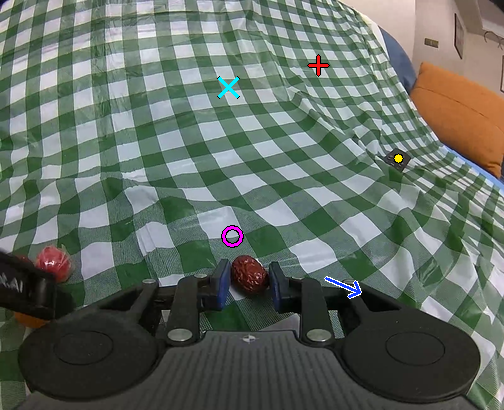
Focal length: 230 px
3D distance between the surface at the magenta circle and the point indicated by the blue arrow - 0.130m
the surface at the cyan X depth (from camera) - 0.358m
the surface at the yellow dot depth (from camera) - 0.378m
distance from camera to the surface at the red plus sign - 0.453m
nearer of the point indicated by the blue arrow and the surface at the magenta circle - the point indicated by the blue arrow
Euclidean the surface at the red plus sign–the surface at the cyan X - 0.252m
